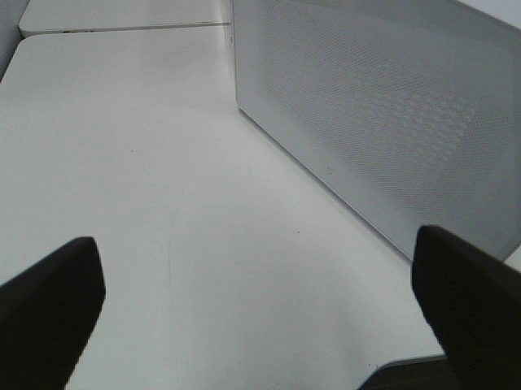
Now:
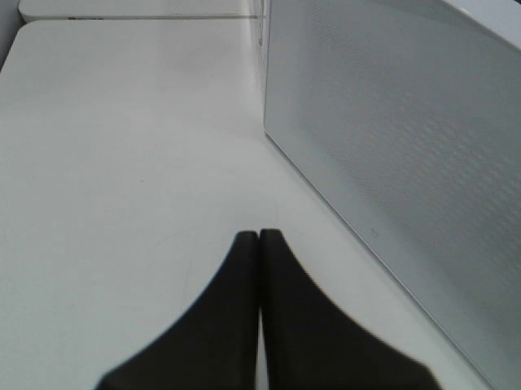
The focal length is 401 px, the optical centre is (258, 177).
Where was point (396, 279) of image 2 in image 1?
[351, 210]
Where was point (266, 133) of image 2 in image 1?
[239, 107]
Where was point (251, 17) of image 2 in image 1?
[224, 24]
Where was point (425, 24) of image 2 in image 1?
out of view
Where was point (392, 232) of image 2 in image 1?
[342, 164]
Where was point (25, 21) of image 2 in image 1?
[24, 36]
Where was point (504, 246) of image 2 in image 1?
[414, 140]
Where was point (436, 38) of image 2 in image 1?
out of view
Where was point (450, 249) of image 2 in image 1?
[382, 160]
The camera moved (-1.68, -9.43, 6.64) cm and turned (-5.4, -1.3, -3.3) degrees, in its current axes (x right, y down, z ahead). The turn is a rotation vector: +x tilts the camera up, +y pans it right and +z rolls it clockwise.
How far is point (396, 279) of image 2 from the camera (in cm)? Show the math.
Same point in image 1: (351, 210)
Lens distortion: small
Without the rotation = (351, 210) rotated by (5.4, 1.3, 3.3) degrees = (359, 178)
Parallax in y = 178 - 279 = -101 px
Pixels from centre = 178 - 177 = 1 px
Depth = (focal length × move down - pixels from centre × move ahead) / parallax = (401 × (-9.43) - 1 × 6.64) / (-101) = (-3781.43 - 6.64) / (-101) = -3788.07 / (-101) = 37.5 cm
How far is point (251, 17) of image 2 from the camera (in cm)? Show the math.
Same point in image 1: (224, 24)
Lens distortion: small
Without the rotation = (224, 24) rotated by (5.4, 1.3, 3.3) degrees = (242, -22)
Parallax in y = -22 - 17 = -39 px
Pixels from centre = -22 - 177 = -199 px
Depth = (focal length × move down - pixels from centre × move ahead) / parallax = (401 × (-9.43) - (-199) × 6.64) / (-39) = (-3781.43 - (-1321.36)) / (-39) = -2460.07 / (-39) = 63.1 cm
